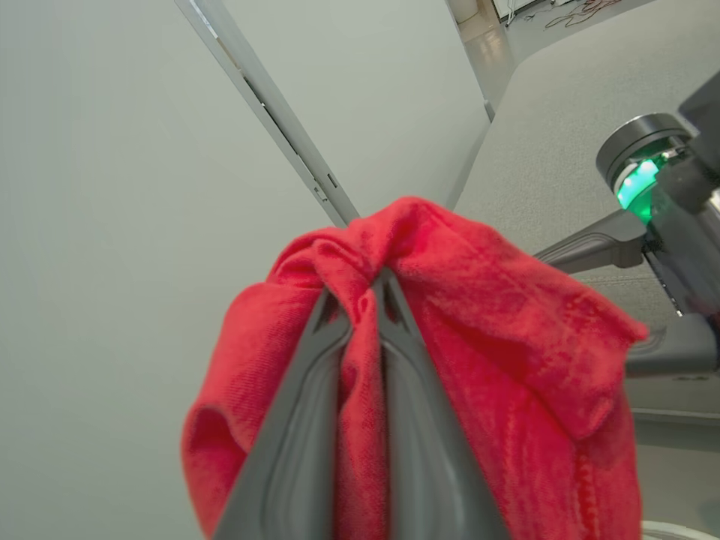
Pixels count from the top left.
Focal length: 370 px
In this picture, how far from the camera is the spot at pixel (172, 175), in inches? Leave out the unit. 21.1
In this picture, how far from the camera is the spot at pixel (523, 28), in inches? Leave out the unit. 125.3
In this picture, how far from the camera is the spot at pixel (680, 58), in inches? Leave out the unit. 25.2
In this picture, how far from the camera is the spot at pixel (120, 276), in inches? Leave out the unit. 18.6
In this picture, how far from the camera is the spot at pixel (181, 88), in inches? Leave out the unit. 21.8
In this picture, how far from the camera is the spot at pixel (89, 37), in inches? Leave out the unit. 17.7
